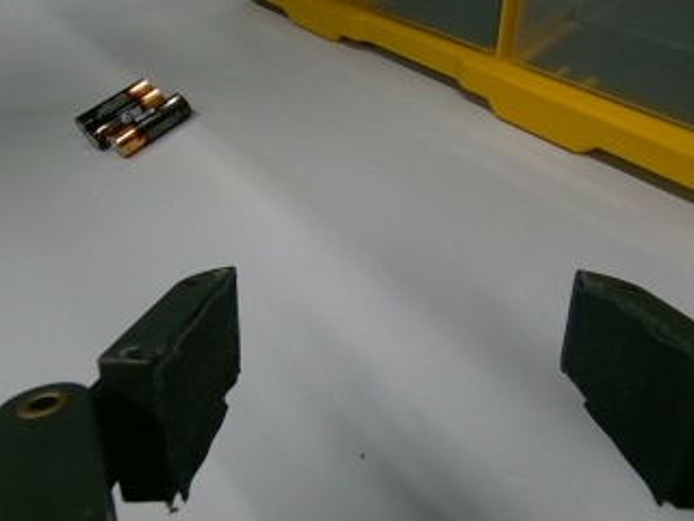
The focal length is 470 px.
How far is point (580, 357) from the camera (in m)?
0.096
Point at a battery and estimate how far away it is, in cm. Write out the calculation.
Location: (174, 111)
Opposite edges: (117, 148), (186, 103)
Apparent span = sqrt((186 - 117)^2 + (148 - 103)^2) = 82 px
Real span ≈ 4.8 cm
Depth = focal length * real span / apparent span = 470 * 4.8 / 82 = 27.5 cm
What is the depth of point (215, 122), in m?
0.280
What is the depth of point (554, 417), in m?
0.149
